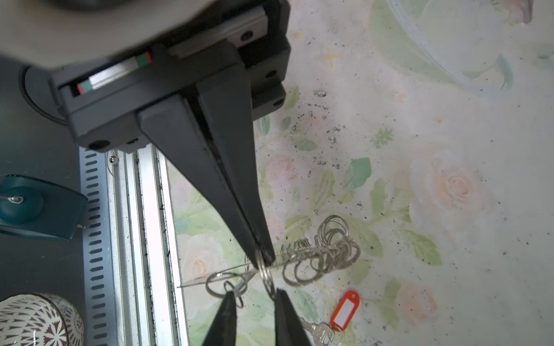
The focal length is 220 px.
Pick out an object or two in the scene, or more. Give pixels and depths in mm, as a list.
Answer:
- red tag [344, 309]: 280 mm
- keys [319, 333]: 273 mm
- patterned bowl [24, 329]: 230 mm

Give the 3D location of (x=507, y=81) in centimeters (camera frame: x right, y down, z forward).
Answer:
(32.7, -12.4, 35.9)

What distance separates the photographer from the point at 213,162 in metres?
0.09

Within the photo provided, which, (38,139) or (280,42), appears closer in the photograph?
(280,42)

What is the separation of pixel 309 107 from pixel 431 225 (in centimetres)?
21.7

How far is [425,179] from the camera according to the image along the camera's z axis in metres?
0.32

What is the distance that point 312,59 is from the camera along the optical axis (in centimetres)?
35.7

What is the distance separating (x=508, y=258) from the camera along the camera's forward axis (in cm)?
30.4

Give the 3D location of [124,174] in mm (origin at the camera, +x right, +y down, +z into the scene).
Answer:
(-223, 2, 304)

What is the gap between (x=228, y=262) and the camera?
0.29 meters

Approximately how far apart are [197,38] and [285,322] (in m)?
0.11

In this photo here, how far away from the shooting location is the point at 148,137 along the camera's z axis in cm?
8.2

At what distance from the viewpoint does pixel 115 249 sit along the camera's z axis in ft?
0.93

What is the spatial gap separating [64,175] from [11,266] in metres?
0.13

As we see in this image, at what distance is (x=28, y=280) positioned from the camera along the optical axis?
0.874ft

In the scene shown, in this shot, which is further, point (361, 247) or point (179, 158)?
point (361, 247)

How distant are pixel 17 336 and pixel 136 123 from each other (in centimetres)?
34.1
